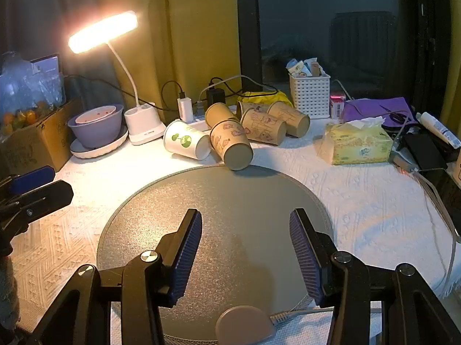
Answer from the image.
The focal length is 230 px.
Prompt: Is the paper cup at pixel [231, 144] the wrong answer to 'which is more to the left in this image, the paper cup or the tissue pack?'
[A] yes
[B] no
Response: [B] no

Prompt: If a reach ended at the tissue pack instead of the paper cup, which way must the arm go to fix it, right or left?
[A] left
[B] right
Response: [A] left

